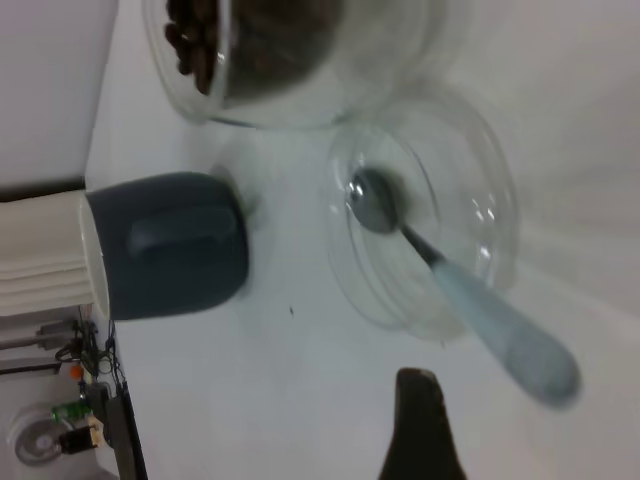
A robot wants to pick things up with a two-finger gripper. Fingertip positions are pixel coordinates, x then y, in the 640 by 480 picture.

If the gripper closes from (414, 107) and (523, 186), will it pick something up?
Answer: No

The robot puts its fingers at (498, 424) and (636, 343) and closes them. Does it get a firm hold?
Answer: No

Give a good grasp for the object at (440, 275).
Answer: [[464, 360], [584, 265]]

